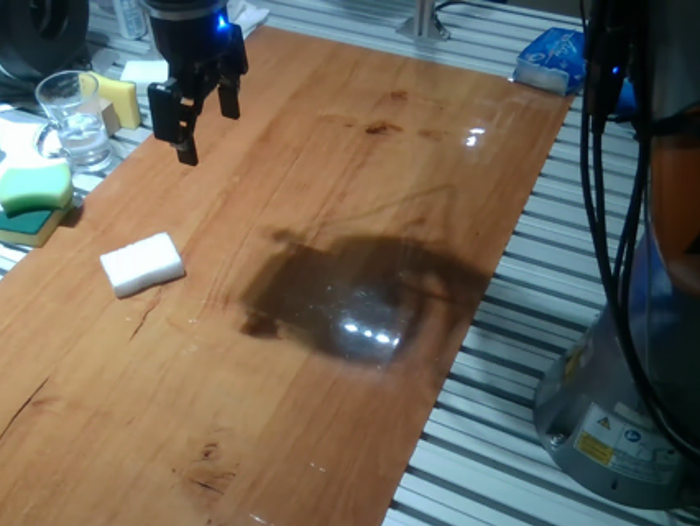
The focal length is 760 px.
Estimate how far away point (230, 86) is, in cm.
82.6
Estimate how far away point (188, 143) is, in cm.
78.5
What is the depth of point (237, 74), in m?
0.832
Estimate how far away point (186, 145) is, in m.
0.784
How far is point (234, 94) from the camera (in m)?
0.834
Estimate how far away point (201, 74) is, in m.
0.754
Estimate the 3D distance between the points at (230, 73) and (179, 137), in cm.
9.9
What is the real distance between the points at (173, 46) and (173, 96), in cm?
4.5
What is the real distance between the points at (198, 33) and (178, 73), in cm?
4.8
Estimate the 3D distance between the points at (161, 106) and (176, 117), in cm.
1.8
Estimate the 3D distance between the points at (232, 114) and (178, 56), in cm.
14.1
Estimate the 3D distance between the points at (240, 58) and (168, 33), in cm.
12.5
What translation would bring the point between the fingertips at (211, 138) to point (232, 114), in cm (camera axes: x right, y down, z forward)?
2.2, -3.2, 1.9
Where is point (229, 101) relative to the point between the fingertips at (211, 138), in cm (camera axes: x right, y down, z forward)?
1.9, -4.4, 0.7
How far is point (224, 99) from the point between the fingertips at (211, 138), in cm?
4.9
